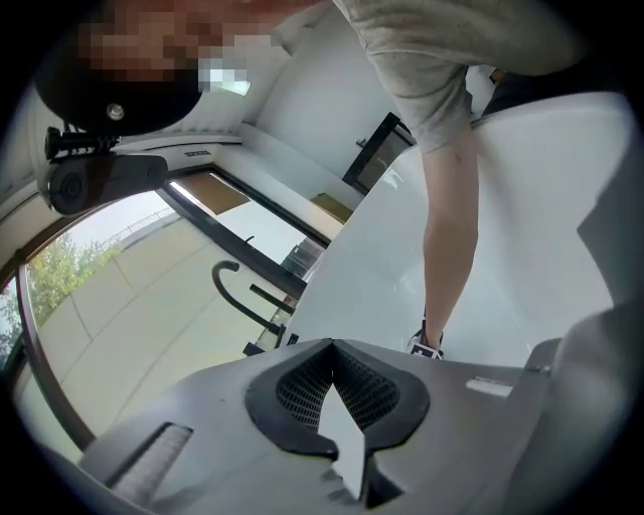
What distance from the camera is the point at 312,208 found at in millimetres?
1755

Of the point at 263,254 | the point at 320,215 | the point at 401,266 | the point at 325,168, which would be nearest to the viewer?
the point at 401,266

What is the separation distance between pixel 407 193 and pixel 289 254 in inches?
45.13

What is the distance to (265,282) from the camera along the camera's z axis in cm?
121.6

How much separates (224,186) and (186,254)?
3.719ft

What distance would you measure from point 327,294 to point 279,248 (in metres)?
0.897

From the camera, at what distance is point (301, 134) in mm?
1942

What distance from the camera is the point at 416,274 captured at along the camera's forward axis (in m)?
0.939

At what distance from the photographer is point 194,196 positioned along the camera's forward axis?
49.20 inches

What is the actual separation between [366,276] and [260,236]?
107.7 cm

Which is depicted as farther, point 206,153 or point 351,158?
point 351,158

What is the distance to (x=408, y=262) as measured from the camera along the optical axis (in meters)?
0.935

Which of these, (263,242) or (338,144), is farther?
(338,144)

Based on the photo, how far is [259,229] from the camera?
4.905ft

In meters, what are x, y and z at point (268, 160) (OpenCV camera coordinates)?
(-0.844, -1.499, 2.053)

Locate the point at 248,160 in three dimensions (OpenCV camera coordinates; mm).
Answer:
(-979, -1270, 1684)

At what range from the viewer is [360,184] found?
202.9cm

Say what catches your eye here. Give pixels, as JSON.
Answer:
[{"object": "black rack", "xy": [264, 292]}]
